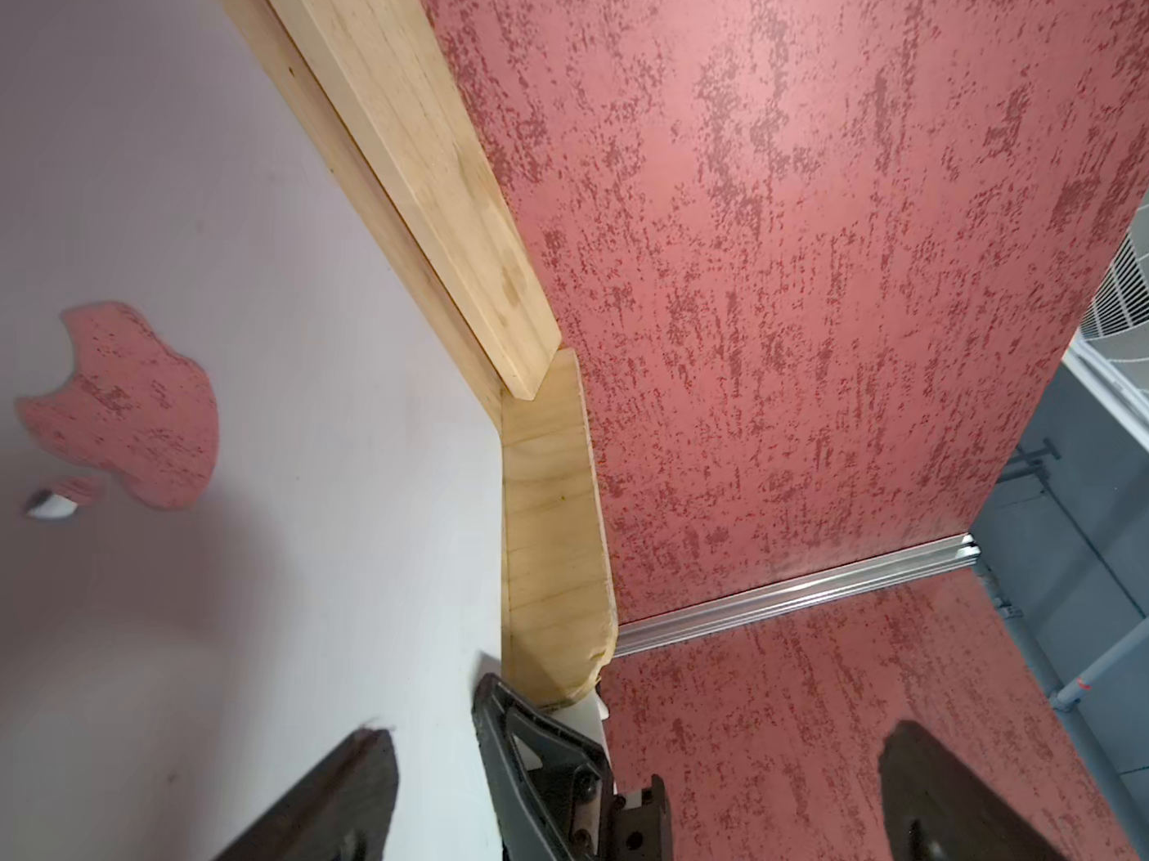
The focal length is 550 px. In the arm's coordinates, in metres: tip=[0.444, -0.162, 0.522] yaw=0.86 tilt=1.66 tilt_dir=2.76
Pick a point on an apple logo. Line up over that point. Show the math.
Apple logo: at (128, 410)
Going straight down, the gripper lands at: (270, 850)
Gap right in the picture ≈ -0.076 m
Gap up in the picture ≈ 0.002 m
Picture right, in the arm's axes = (cos(yaw), sin(yaw)) = (cos(0.86), sin(0.86)) = (0.652, 0.758)
Picture up, in the arm's axes = (-sin(yaw), cos(yaw)) = (-0.758, 0.652)
Move = gap right · picture right + gap up · picture up = -0.076 · (0.652, 0.758) + 0.002 · (-0.758, 0.652) = (-0.051, -0.056) m
New position = tip + move = (0.444, -0.162) + (-0.051, -0.056) = (0.393, -0.218) m
Distance to move = √((-0.051)² + (-0.056)²) = 0.076 m
Lined up to begin with (within 0.02 m)? 0.076 ≥ 0.02, so no
